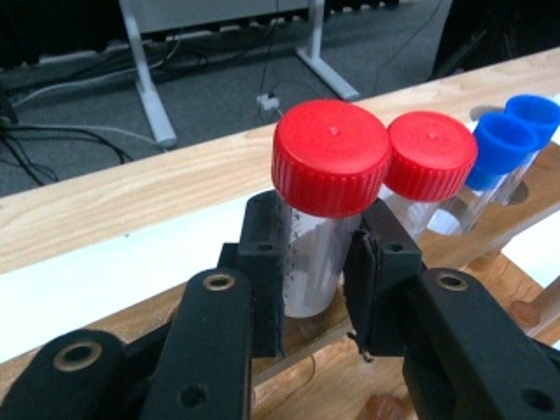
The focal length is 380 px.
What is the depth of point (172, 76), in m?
1.665
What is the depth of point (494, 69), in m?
0.439
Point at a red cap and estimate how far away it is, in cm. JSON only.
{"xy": [331, 144], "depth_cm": 6.2}
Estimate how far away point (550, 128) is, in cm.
11.1
